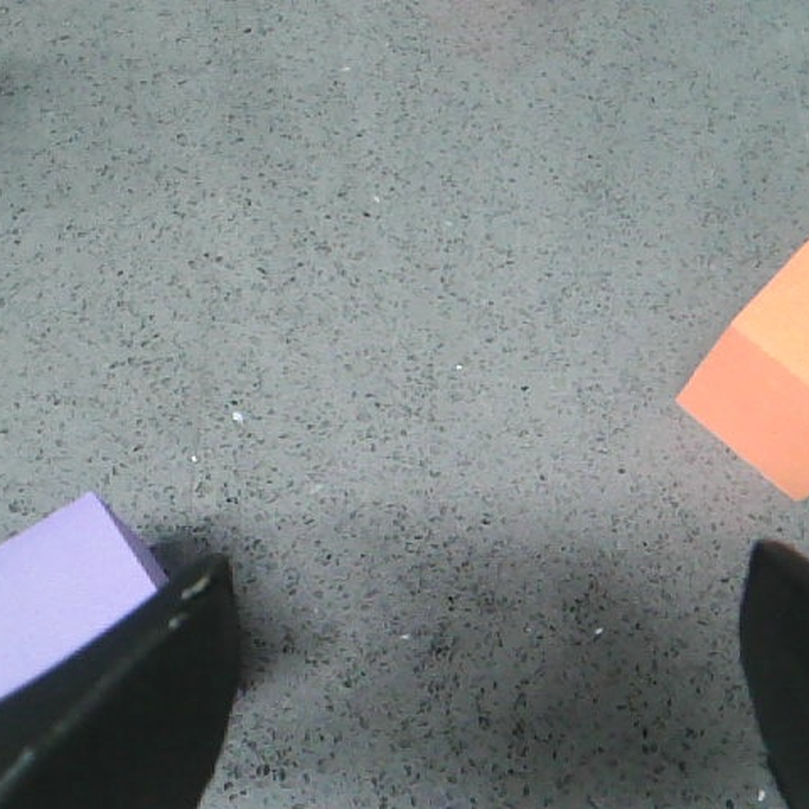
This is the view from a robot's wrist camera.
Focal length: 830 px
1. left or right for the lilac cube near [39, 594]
left
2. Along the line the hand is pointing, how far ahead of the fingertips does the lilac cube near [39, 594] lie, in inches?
3.2
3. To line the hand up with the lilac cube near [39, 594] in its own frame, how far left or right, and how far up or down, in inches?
4.6 left and 2.1 down
